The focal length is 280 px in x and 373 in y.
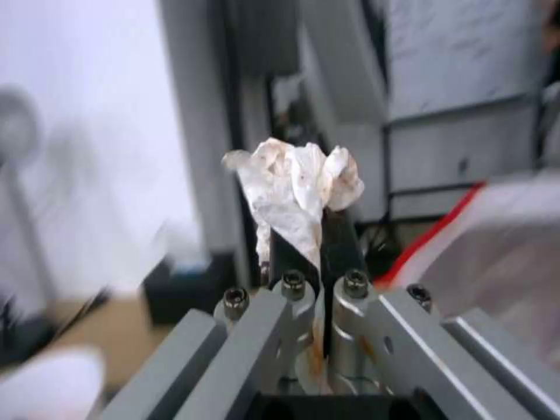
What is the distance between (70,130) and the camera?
70.1 cm

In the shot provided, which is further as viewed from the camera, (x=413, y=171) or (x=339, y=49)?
(x=413, y=171)

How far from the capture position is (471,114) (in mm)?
2462

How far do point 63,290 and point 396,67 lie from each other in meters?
2.56

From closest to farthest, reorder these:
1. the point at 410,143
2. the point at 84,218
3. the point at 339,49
the point at 84,218, the point at 339,49, the point at 410,143

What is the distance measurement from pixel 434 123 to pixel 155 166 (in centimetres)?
264.5

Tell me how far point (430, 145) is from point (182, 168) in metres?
2.64

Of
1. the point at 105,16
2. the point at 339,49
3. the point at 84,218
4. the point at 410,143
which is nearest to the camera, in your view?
the point at 105,16

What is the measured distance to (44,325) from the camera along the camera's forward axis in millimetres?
748

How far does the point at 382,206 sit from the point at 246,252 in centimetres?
222.4

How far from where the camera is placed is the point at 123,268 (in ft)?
2.57

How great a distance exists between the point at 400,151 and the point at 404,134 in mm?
130

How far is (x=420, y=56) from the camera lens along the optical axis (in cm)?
240.7

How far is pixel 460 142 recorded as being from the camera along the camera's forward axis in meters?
2.64

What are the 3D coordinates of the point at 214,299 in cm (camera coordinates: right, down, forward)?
(-15.3, 15.7, 66.9)

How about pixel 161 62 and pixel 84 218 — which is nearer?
pixel 161 62

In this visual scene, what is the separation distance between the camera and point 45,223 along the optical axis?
786 mm

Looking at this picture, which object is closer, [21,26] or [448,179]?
[21,26]

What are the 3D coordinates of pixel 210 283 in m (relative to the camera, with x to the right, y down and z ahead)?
(-0.166, 0.131, 0.681)

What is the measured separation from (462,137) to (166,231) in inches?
110.49

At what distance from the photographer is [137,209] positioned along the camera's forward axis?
28.66 inches

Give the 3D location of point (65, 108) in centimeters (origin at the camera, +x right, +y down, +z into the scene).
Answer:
(-52.4, -18.6, 68.8)

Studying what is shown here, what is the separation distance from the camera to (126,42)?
623 mm
